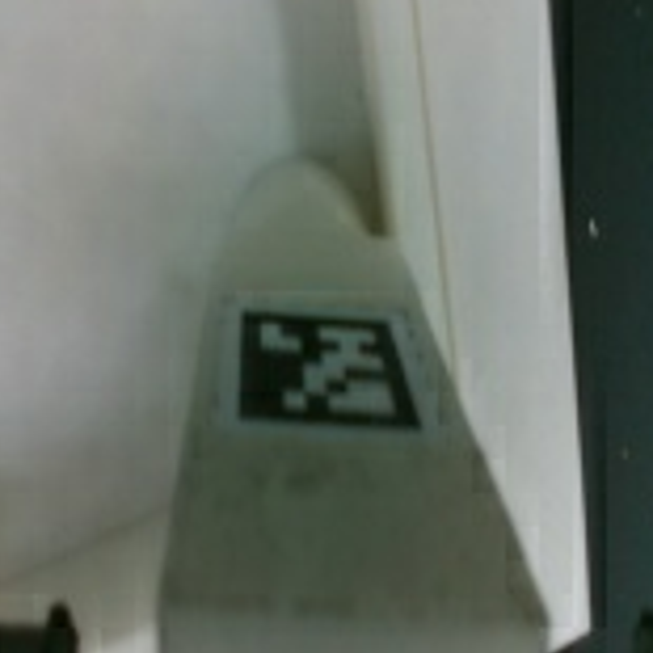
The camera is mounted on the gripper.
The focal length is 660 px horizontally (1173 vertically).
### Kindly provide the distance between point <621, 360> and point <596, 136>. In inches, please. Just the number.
1.2

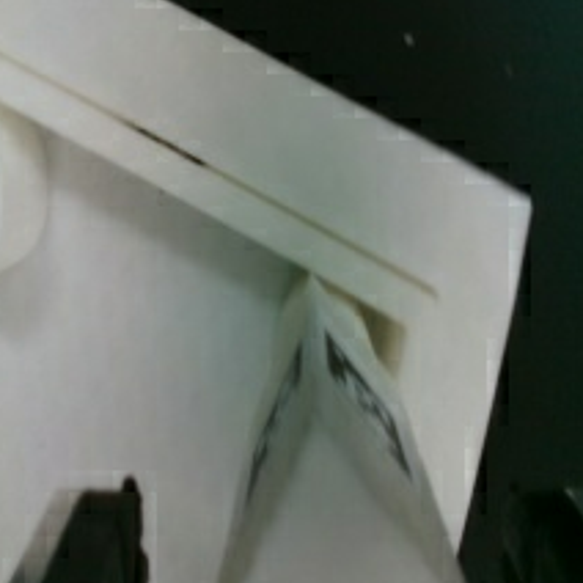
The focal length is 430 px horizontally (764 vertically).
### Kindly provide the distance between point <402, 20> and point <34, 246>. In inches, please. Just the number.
5.1

